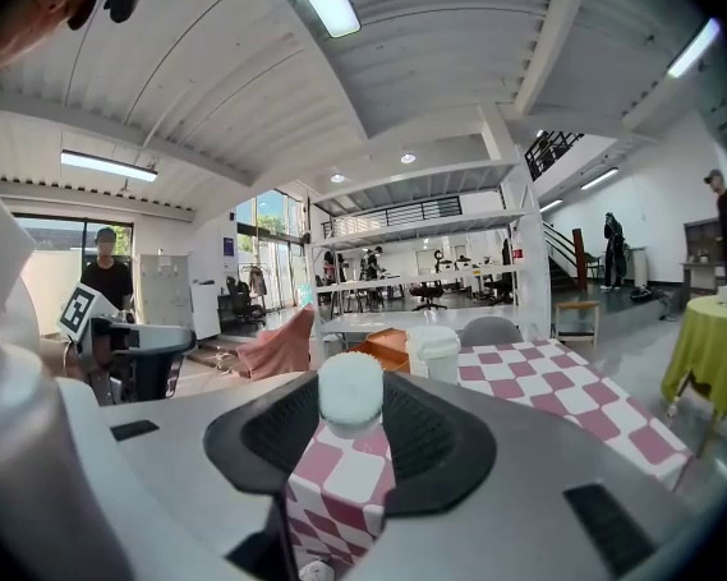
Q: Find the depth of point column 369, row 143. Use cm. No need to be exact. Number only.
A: 202
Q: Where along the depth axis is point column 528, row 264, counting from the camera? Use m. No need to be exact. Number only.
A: 1.31
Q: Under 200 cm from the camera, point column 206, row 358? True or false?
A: False.
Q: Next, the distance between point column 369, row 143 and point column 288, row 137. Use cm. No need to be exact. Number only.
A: 105
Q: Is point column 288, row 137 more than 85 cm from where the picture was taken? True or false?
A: True.
